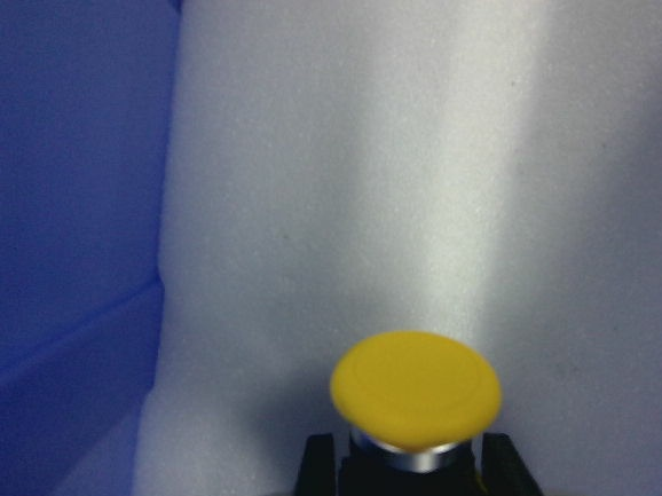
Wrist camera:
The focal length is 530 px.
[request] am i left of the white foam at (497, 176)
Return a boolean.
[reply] true
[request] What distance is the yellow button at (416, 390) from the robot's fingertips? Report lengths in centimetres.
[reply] approx. 3.9 centimetres
